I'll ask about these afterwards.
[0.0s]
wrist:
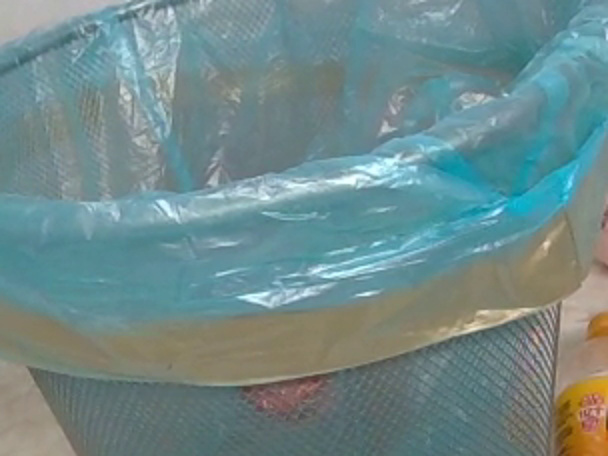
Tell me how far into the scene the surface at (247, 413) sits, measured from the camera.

25.0 cm.

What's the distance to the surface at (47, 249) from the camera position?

19.7 cm.

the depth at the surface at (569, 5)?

27.7 cm.

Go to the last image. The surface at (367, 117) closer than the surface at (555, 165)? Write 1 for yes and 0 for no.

0

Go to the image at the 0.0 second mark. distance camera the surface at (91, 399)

26.6 cm.

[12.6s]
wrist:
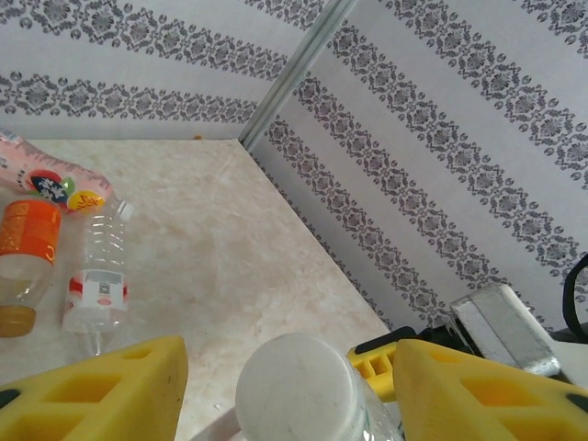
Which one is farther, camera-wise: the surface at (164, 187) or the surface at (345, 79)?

The surface at (345, 79).

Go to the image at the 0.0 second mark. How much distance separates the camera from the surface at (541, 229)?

21.4 cm.

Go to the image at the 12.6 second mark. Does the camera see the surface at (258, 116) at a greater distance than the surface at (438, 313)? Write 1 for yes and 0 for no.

1

